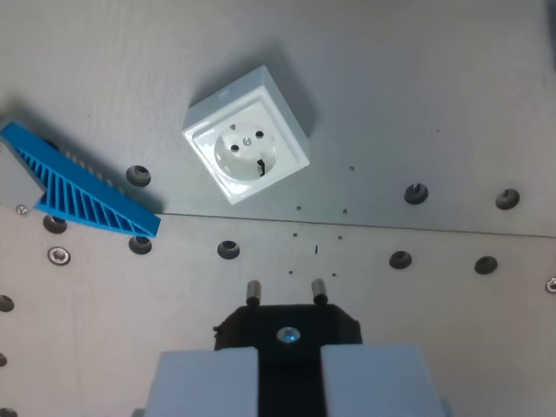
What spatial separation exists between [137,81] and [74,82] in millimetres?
42

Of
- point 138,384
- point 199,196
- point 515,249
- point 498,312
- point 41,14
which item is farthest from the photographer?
point 138,384

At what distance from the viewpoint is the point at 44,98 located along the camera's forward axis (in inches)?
15.08

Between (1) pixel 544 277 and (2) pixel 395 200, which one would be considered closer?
(2) pixel 395 200

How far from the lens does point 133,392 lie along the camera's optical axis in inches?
20.18

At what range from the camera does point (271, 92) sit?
0.348 meters

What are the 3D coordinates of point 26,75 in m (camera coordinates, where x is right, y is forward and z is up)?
(-0.168, 0.376, 0.089)

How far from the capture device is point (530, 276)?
1.508 feet

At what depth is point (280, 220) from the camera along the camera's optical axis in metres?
0.429

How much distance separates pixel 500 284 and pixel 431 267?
61mm

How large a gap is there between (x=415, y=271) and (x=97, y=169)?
0.260 metres

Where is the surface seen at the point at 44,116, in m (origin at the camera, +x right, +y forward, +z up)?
(-0.162, 0.389, 0.064)

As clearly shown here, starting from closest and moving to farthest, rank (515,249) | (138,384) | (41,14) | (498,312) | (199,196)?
(41,14) → (199,196) → (515,249) → (498,312) → (138,384)

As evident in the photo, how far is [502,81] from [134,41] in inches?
9.70

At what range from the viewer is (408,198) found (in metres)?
0.423

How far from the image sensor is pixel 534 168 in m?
0.414

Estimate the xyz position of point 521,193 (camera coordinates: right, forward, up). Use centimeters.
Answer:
(18.2, 42.4, 1.1)

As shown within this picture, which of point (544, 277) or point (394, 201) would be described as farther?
point (544, 277)

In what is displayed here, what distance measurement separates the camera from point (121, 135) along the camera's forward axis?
0.395 m

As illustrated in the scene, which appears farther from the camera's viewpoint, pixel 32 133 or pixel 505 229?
pixel 505 229

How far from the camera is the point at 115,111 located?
38.7 centimetres

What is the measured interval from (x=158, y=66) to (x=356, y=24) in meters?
0.133

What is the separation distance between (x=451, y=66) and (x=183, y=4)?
18.0 centimetres
